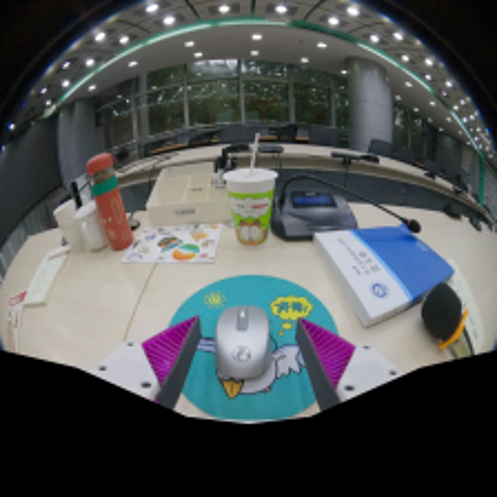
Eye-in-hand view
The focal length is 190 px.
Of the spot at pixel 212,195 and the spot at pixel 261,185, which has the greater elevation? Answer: the spot at pixel 261,185
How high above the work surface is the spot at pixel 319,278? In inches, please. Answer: 0.0 inches
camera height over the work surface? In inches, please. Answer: 8.6 inches
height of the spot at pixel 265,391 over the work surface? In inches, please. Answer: 0.0 inches
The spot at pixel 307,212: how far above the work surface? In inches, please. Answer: 1.5 inches
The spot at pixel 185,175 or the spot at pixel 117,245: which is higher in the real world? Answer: the spot at pixel 185,175
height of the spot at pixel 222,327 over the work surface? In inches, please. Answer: 1.5 inches
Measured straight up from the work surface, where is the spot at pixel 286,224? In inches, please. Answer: 1.0 inches
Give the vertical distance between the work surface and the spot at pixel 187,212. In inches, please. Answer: 1.3 inches
